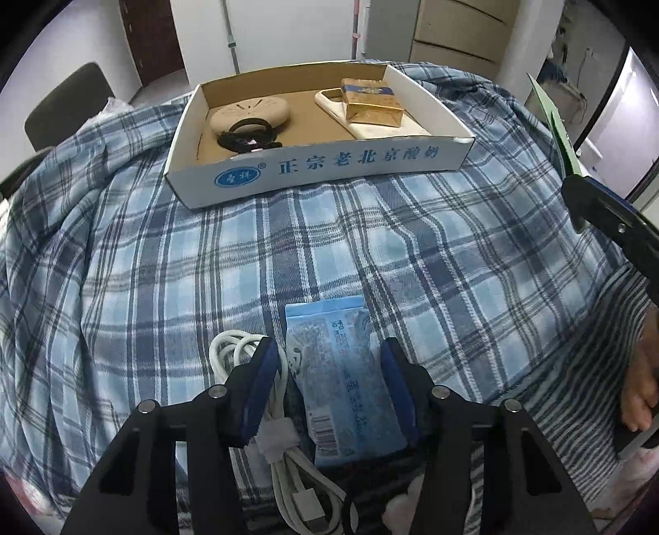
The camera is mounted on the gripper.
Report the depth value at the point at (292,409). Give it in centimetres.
11.6cm.
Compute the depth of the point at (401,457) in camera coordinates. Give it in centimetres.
10.4cm.
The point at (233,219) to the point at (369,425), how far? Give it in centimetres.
15.4cm.
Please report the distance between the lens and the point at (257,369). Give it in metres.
0.090m.
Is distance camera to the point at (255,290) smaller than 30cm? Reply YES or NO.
YES.
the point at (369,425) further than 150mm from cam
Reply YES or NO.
NO.
